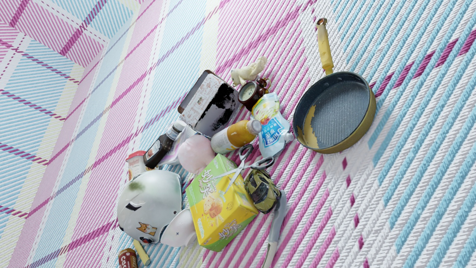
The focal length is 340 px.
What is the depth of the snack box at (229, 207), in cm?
90.7
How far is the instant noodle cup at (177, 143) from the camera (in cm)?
122.0
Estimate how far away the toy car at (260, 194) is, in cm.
81.8
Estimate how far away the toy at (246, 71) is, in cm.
108.4
